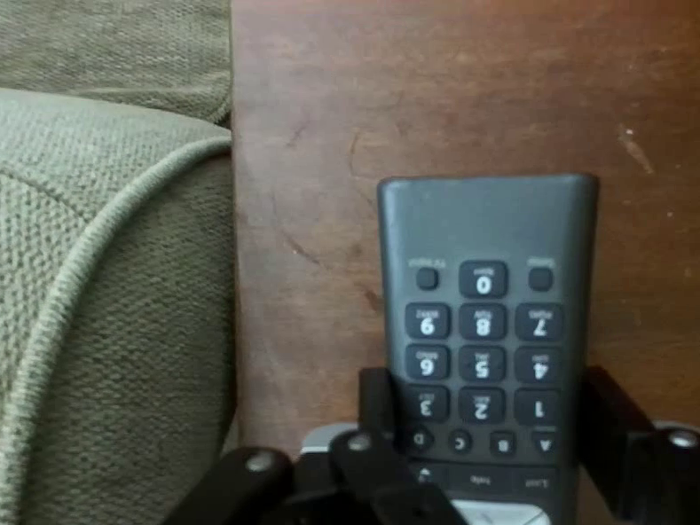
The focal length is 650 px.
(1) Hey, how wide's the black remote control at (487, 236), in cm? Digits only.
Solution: 4.6
